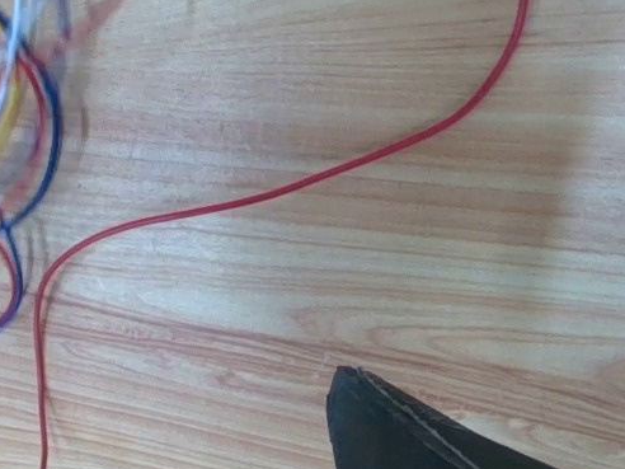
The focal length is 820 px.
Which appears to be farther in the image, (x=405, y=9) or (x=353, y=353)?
(x=353, y=353)

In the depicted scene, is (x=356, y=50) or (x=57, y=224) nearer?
(x=356, y=50)

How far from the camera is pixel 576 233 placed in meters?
0.215

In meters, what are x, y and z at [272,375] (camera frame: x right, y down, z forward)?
(-0.012, 0.040, 0.236)

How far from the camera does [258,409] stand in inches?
9.44

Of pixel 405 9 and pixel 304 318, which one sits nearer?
pixel 405 9

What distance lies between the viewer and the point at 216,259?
232 mm

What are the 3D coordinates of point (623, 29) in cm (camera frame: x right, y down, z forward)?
(6.6, -4.4, 20.4)

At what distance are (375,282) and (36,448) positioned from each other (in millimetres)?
125

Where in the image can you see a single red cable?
[300,186]

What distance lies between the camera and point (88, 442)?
253 millimetres

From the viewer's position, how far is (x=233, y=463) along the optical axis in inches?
9.64

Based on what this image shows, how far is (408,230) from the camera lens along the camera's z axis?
0.221 meters

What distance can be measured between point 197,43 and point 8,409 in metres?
0.134

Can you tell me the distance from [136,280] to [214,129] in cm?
5.0

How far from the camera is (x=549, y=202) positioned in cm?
21.5

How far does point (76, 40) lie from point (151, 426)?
11.8 cm

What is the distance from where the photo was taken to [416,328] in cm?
22.7
